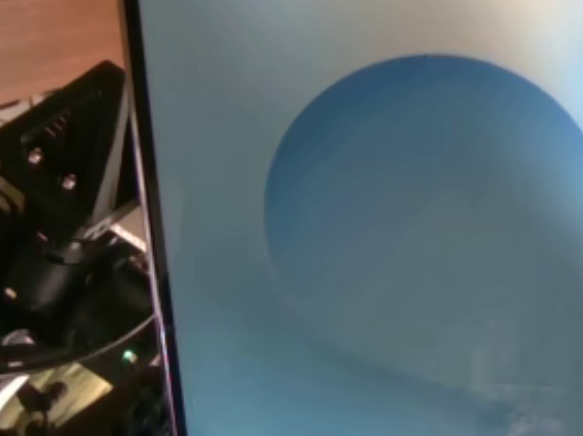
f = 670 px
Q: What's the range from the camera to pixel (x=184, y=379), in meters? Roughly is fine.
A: 0.09 m or so.
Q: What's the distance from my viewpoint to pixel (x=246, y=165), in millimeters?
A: I'd say 80 mm.
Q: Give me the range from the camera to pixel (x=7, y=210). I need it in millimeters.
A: I'd say 496 mm.
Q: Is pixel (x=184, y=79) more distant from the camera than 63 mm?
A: Yep.
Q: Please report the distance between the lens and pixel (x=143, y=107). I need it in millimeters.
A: I'd say 81 mm.
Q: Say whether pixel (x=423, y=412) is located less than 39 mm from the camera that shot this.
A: Nope.
